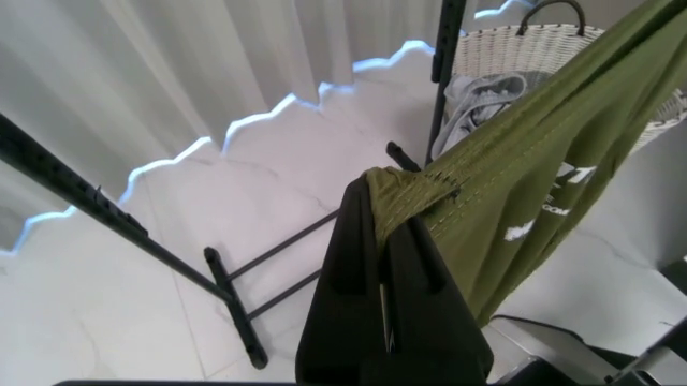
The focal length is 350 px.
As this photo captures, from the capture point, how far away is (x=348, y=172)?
1239 mm

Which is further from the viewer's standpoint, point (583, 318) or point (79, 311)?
point (79, 311)

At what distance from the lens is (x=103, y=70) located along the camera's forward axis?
1.008 m

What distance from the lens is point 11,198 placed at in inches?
45.75

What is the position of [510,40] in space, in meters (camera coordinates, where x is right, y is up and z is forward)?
(0.431, 0.401, 0.884)

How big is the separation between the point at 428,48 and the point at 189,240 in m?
1.267

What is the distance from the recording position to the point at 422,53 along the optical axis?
1.548m

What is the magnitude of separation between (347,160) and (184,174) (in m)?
0.626

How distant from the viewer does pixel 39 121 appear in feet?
3.236

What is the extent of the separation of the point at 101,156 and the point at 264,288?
74.8 cm

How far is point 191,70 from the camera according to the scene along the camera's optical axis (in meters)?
1.131

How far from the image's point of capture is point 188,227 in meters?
1.184

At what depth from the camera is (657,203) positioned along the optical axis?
3.481 ft

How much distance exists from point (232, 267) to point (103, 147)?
63.2 centimetres

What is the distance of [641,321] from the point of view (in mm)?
898

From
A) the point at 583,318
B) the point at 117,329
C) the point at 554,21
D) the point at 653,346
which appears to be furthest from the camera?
the point at 554,21

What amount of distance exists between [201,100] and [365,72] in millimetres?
703

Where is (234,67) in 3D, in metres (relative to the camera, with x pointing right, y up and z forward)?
(-0.383, 0.453, 1.214)

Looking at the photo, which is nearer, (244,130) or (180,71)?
(180,71)

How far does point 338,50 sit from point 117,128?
838 mm

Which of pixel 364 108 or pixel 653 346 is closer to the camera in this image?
pixel 653 346

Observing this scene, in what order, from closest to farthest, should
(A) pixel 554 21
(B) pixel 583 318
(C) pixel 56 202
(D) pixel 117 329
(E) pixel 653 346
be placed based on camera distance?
(E) pixel 653 346 < (B) pixel 583 318 < (D) pixel 117 329 < (C) pixel 56 202 < (A) pixel 554 21

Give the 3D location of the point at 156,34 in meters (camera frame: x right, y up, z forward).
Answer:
(-0.544, 0.467, 0.992)
